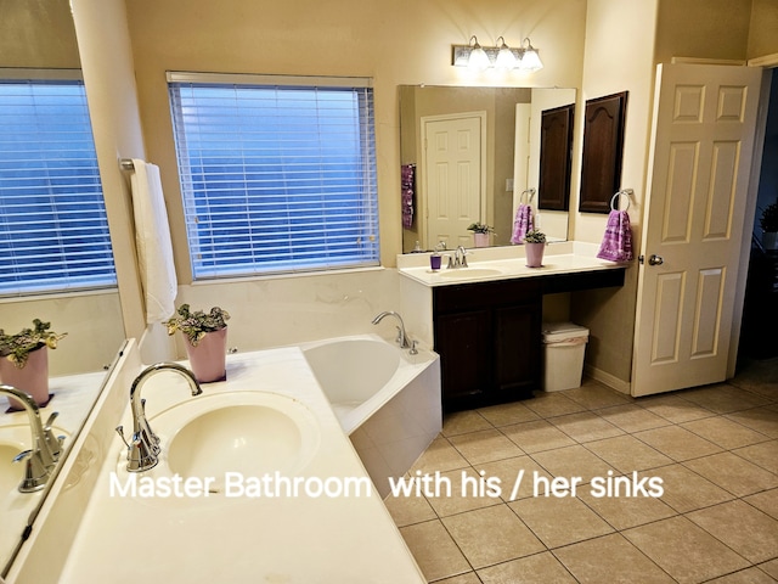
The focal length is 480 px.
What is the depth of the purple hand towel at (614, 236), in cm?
299.4
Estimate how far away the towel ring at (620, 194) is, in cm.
303.1
